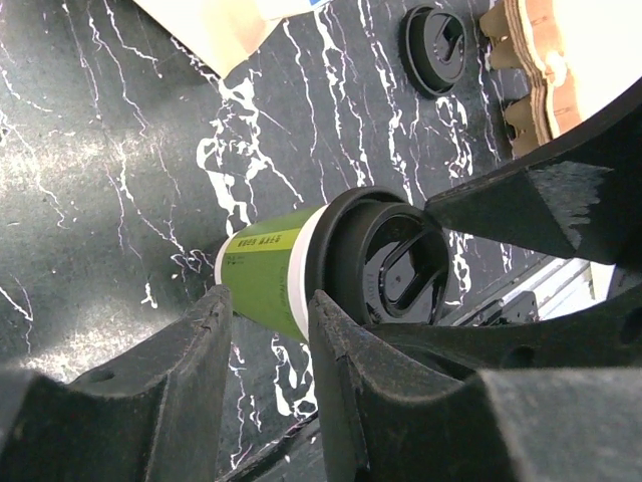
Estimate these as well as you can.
> What's the depth to the point at (238,348) (cm)?
It's about 28.9 cm away.
> Range to the point at (178,280) (cm)?
The camera is 26.1 cm from the point at (178,280).
> Which is more close to camera, the point at (263,340) or the point at (417,320)?
It looks like the point at (417,320) is nearer.
> Find the depth of the point at (36,313). I need it in cm.
20.7 cm or so.
> Please tell me the depth of the point at (151,213) as seen from the camera. I need it in cm.
Around 25.0 cm.
> At what distance from the camera does the point at (584,24) appear (cm)?
It's about 61.1 cm away.
